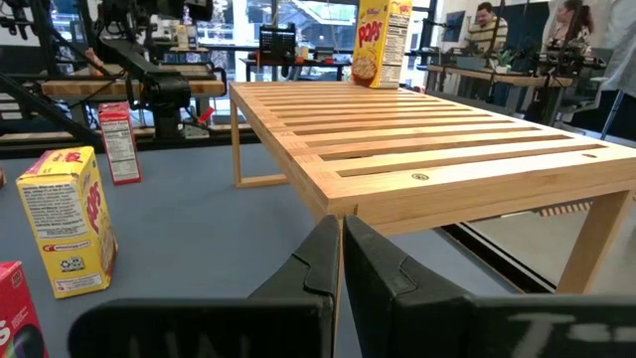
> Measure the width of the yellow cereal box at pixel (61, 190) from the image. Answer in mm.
73 millimeters
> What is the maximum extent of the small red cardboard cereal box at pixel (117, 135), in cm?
13 centimeters
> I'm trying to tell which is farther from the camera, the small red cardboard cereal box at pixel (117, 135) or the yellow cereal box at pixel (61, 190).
the small red cardboard cereal box
